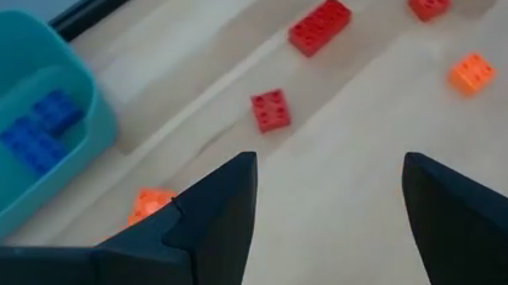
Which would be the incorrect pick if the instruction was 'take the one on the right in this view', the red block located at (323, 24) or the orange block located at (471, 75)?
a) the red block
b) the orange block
a)
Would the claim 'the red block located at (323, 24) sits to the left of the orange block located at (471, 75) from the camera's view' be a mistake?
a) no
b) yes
a)
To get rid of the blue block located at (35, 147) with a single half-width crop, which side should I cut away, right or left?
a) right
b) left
b)
